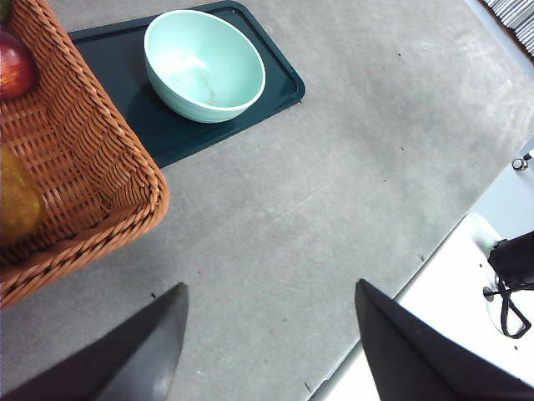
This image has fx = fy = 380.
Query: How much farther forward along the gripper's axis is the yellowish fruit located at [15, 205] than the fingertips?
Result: Approx. 9.2 cm.
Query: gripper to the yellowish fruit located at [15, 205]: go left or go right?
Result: Going by the photo, left.
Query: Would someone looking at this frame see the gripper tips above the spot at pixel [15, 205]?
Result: No.
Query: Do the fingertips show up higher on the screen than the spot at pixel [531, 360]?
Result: Yes.
